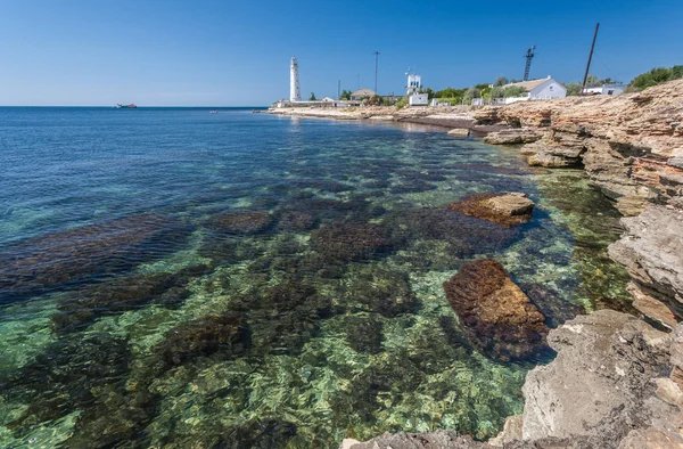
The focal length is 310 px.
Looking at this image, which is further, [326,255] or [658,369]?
[326,255]

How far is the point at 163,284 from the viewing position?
971cm

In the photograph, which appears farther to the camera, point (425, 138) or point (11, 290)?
point (425, 138)

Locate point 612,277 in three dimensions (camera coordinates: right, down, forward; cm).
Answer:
(882, 172, 1012)

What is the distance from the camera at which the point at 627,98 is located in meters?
21.4

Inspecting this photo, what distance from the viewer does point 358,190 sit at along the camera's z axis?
20.4 metres

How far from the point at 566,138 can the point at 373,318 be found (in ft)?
89.4

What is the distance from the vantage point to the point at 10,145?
39219 millimetres

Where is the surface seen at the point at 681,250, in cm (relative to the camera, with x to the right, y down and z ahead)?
(610, 46, 559)

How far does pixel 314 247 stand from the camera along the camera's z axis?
1242cm

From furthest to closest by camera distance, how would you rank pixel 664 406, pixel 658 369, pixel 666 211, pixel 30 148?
pixel 30 148
pixel 666 211
pixel 658 369
pixel 664 406

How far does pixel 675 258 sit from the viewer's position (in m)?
5.53

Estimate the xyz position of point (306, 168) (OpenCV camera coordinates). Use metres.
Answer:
(-3.09, -5.02, 27.77)

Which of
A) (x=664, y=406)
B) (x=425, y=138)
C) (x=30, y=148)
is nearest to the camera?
(x=664, y=406)

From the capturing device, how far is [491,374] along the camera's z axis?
6.68 meters

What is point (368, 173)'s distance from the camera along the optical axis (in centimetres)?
2558

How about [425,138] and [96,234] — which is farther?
[425,138]

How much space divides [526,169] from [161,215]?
27.2 meters

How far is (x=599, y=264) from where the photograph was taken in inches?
429

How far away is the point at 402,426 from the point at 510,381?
8.60 feet

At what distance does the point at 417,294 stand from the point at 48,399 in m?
8.71

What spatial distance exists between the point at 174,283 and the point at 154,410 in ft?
15.2

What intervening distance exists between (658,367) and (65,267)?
1506 centimetres
